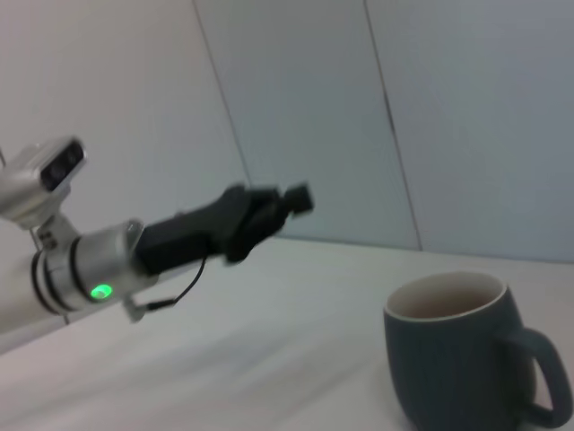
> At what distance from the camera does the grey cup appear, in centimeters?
roughly 31.5 centimetres
